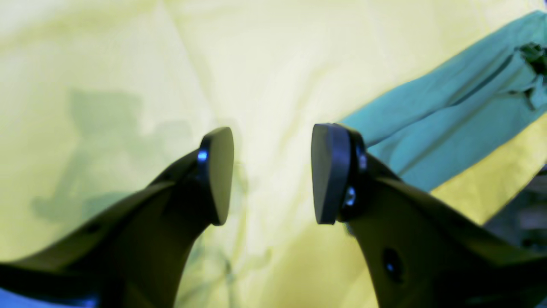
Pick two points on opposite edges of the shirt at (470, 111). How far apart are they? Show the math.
Real size ≈ 14.9 cm
Edges: (441, 64), (493, 150)
Size in pixels = √((493 - 441)² + (150 - 64)²) = 100 px
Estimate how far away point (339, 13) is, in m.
0.266
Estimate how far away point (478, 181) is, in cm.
32.9
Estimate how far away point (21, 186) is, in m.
0.171
